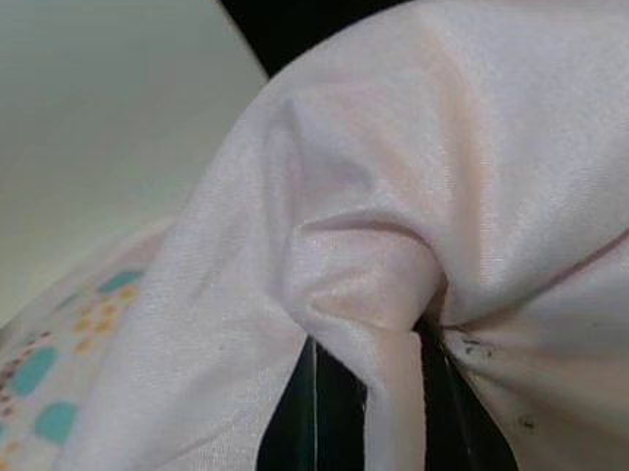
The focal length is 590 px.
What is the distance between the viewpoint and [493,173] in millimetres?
85

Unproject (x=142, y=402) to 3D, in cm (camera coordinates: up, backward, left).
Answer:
(-3.3, -11.6, 3.4)

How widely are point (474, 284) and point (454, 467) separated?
0.087ft

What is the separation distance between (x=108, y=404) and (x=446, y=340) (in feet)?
0.228

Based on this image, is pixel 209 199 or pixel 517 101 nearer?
pixel 517 101

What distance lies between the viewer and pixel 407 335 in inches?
2.96

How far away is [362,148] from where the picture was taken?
0.091 metres

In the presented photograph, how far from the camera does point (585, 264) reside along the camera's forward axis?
0.269 feet

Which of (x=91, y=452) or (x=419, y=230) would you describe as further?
(x=91, y=452)

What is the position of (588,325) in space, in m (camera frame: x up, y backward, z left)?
(-0.013, -0.085, -0.039)

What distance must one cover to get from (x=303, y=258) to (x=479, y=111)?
0.112ft

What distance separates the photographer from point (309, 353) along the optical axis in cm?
8.0

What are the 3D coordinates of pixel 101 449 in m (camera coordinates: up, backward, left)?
(-0.041, -0.114, 0.041)

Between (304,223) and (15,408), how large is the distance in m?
0.208

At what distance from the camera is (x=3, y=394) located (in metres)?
0.263

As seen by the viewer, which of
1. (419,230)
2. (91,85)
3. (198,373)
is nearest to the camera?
(419,230)

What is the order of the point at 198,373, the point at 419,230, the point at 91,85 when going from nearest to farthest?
the point at 419,230 → the point at 198,373 → the point at 91,85

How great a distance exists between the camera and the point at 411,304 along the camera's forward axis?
8.0 centimetres

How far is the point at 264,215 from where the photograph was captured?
0.114 m

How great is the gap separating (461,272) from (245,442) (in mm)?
47

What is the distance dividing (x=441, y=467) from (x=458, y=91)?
0.054m

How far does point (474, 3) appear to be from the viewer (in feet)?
0.309
